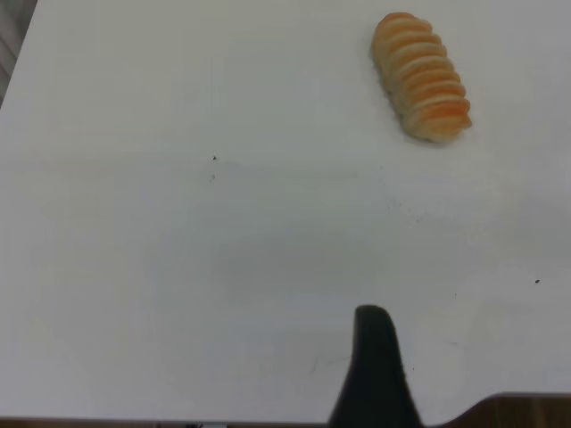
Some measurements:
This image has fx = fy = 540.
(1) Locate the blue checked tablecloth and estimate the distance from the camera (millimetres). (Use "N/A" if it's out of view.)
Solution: N/A
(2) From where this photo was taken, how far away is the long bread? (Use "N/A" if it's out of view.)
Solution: It's about 492 mm away.
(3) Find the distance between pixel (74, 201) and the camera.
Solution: Pixel (74, 201) sits about 478 mm away.
